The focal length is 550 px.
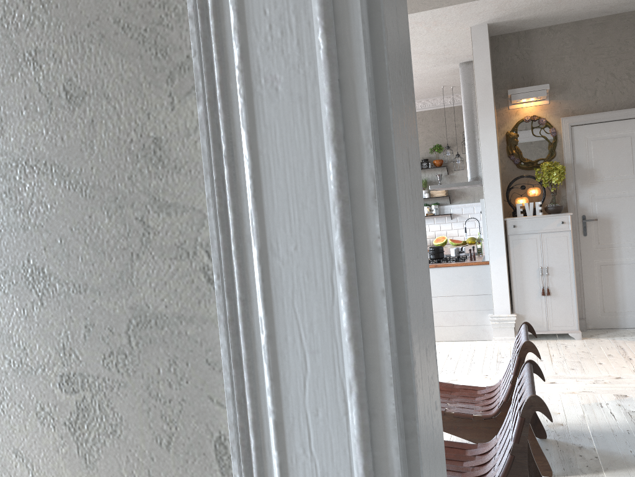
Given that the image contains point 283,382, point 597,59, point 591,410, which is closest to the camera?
point 283,382

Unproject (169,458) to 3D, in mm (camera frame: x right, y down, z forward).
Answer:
(-211, 271, 676)

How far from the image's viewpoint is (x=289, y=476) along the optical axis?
605 millimetres

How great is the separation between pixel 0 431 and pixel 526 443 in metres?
1.81

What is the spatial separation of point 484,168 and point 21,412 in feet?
17.9

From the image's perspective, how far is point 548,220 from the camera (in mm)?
5618

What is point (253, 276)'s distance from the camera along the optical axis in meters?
0.60

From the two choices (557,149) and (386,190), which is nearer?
(386,190)

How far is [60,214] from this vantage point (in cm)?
70

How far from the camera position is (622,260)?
5.80 meters

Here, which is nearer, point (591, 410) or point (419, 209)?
point (419, 209)

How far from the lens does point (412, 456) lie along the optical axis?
0.59 metres

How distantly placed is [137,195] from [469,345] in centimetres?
545

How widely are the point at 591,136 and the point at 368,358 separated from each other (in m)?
5.99

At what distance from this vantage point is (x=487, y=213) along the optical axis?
576 cm

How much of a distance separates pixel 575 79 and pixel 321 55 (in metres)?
6.05

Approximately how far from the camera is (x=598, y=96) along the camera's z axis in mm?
5796

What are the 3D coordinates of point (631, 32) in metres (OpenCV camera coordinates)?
(3.00, -2.12, 5.67)

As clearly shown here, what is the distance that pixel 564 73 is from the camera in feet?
19.3

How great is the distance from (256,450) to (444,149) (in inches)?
353

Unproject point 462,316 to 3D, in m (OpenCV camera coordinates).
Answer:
(1.31, 0.84, 5.95)

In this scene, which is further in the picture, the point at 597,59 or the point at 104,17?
the point at 597,59

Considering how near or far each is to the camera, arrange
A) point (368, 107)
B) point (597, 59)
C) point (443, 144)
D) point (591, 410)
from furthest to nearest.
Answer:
point (443, 144), point (597, 59), point (591, 410), point (368, 107)
